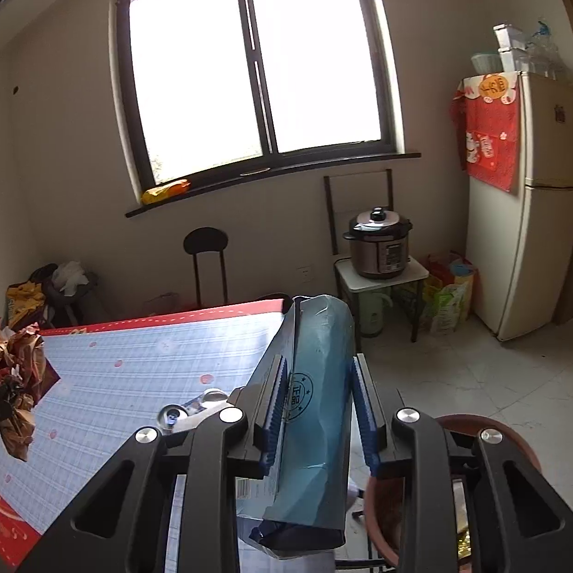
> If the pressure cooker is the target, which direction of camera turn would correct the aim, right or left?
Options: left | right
right
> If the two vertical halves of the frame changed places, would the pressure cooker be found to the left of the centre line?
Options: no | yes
yes
